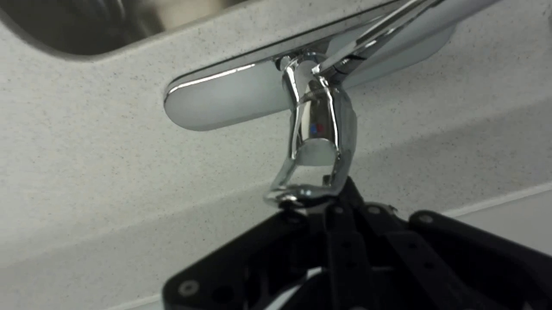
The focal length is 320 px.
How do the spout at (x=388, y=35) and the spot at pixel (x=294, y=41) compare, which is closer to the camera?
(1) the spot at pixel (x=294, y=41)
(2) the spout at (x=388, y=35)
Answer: (2)
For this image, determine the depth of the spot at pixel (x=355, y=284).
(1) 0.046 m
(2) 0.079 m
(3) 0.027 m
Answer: (2)
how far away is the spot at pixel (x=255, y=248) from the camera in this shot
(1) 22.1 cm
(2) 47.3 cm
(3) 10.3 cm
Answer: (3)
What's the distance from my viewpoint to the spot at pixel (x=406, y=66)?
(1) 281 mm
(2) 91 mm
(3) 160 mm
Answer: (1)
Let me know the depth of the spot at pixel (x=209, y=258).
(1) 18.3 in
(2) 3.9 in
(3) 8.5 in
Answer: (2)
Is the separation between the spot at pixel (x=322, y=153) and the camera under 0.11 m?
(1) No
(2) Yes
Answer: (1)
